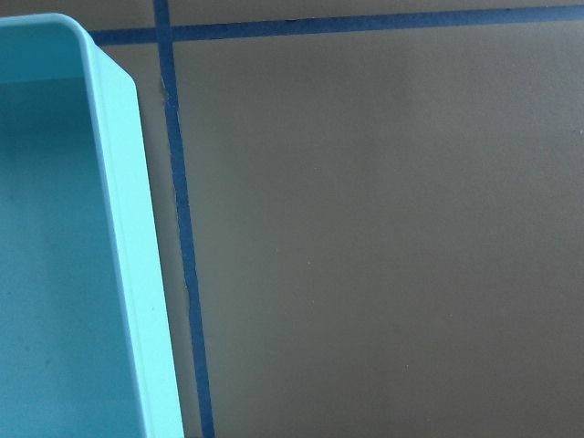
Prompt: Tell me the distance from the camera to pixel (466,231). Give it in cm. Reply in plain English.
Response: Pixel (466,231) sits about 33.2 centimeters away.

Prompt: For this image, determine the depth of pixel (101,384). Give it in cm. Reply in plain English.
Response: Roughly 33.2 centimeters.

Prompt: Check whether pixel (151,334) lies at a greater depth than pixel (513,44). Reply YES or NO.
Response: NO

Prompt: Tell me how far into the scene pixel (493,321) sits, measured from the camera. Give it in cm. Reply in plain English.
Response: 34.6 centimeters or so.

Prompt: does pixel (71,199) exceed 70 centimeters in distance from the camera
Reply YES or NO.
Response: NO

